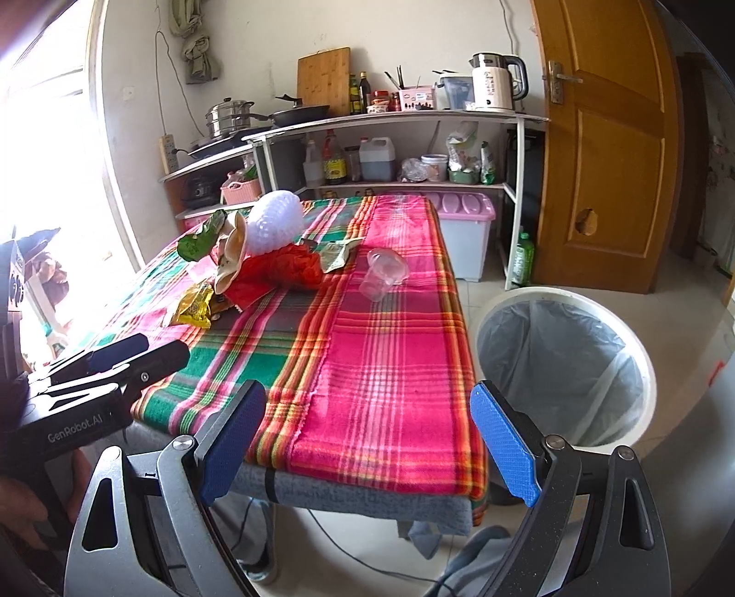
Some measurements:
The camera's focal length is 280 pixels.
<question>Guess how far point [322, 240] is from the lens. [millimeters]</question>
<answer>About 425 millimeters.</answer>
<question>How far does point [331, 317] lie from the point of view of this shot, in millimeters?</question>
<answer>About 260 millimeters.</answer>
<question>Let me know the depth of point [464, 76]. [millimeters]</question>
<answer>About 792 millimeters.</answer>
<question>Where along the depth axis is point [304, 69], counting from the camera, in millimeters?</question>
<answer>About 1068 millimeters.</answer>
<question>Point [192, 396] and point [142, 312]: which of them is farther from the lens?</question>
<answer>Point [142, 312].</answer>
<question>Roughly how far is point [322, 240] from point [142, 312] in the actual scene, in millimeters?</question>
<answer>About 301 millimeters.</answer>
